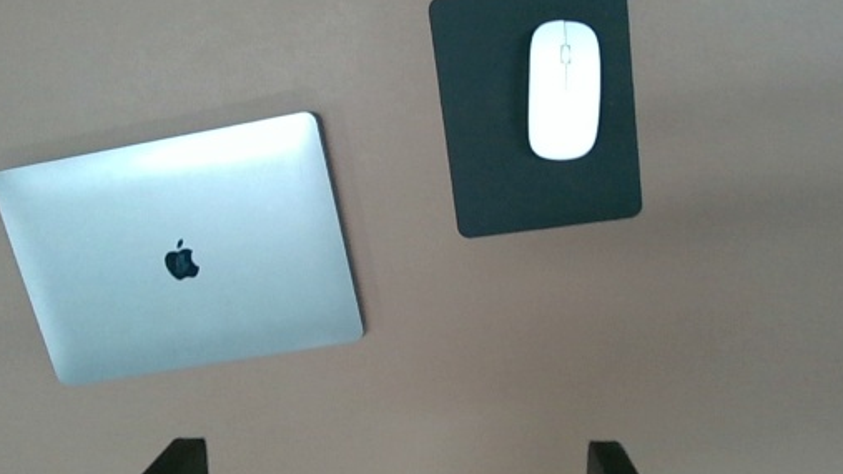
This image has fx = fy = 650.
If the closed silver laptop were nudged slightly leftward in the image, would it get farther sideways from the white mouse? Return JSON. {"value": "yes"}
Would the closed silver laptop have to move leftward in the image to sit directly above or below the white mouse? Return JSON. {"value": "no"}
